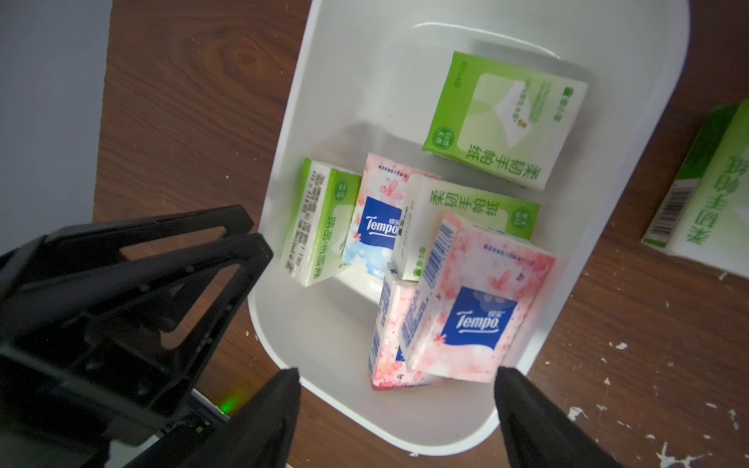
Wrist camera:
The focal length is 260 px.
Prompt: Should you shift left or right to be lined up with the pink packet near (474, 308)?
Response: Right.

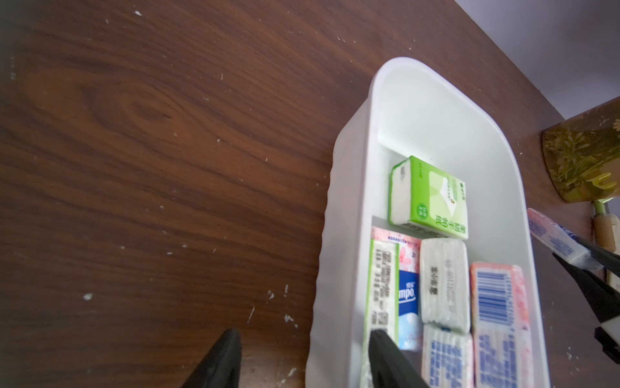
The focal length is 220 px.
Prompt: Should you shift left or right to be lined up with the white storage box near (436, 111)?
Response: Right.

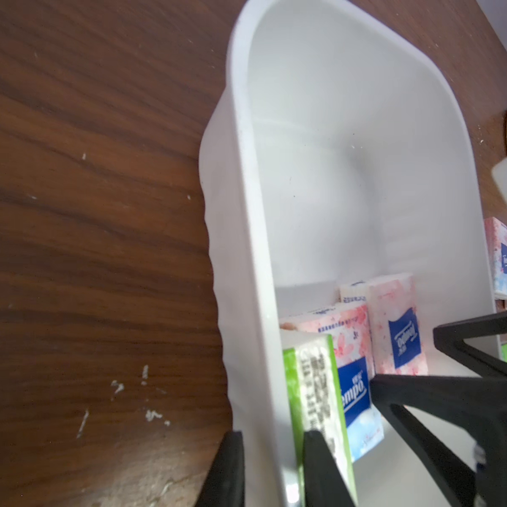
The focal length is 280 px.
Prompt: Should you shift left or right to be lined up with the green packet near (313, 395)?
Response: Right.

